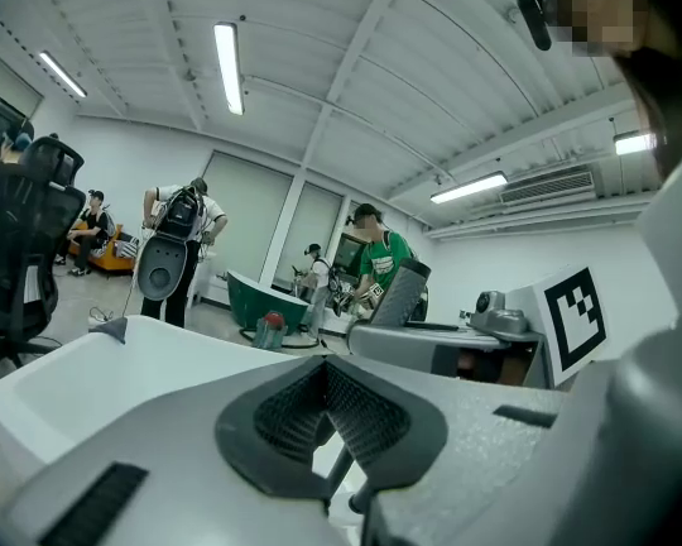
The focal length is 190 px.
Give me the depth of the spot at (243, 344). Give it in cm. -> about 194 centimetres
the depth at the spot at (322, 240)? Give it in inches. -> about 137 inches
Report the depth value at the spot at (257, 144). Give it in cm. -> about 263 centimetres
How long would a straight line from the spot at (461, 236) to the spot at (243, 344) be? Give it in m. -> about 4.33 metres
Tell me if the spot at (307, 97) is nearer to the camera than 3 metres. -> yes
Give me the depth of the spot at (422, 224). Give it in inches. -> about 164 inches
